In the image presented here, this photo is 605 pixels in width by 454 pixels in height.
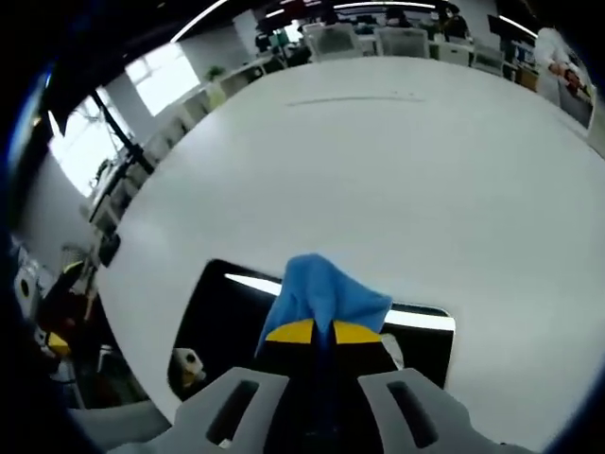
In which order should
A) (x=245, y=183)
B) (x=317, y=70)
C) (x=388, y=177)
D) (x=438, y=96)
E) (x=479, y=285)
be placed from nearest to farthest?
(x=479, y=285) < (x=388, y=177) < (x=245, y=183) < (x=438, y=96) < (x=317, y=70)

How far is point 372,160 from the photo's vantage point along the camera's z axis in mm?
214

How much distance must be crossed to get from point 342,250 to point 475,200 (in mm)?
147

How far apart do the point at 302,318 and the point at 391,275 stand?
7.4 cm

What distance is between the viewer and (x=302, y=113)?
343 mm

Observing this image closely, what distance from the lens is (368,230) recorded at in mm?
167

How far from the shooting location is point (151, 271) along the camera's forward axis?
0.219 meters

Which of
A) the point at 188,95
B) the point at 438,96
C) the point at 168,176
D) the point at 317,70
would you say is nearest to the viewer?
the point at 438,96

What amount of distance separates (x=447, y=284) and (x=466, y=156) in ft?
0.568

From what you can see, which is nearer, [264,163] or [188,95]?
[264,163]

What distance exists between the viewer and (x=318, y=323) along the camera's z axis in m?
0.099

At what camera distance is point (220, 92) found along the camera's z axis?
9.182 feet

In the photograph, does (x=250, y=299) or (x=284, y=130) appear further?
(x=284, y=130)

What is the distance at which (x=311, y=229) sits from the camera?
0.183m

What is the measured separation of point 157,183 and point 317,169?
18.00 inches

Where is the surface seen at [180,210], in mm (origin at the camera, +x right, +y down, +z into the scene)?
(-220, -34, 277)

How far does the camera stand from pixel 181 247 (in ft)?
0.738

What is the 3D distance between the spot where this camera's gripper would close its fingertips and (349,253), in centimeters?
5.2

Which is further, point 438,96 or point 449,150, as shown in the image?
point 438,96

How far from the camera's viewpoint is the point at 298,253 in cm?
17.3

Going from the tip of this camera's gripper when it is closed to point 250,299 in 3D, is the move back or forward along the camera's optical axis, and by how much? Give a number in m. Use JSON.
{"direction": "forward", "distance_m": 0.026}

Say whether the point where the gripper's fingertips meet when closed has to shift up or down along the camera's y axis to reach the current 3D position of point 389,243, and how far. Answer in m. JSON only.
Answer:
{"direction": "up", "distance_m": 0.045}

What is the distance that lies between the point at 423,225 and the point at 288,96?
48.3 centimetres

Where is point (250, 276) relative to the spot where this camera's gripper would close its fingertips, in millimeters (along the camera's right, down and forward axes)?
(-66, -15, 39)

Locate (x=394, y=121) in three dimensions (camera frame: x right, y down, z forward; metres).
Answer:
(0.125, -0.167, 0.254)

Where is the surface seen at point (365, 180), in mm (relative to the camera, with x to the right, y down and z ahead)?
(55, -53, 200)

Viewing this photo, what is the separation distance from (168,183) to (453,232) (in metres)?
0.518
